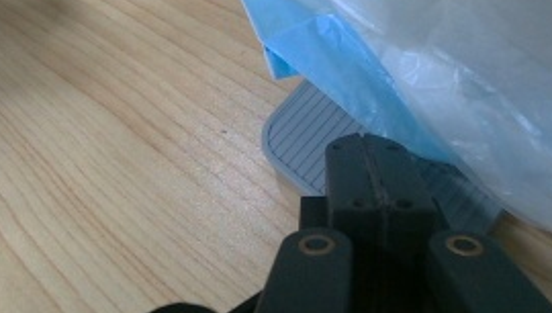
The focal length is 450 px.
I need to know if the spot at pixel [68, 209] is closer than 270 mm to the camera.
Yep.
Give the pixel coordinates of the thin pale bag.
[546, 35]
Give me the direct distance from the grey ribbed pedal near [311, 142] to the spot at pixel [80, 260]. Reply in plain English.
The segment joining the grey ribbed pedal near [311, 142] and the spot at pixel [80, 260] has a length of 74 mm.
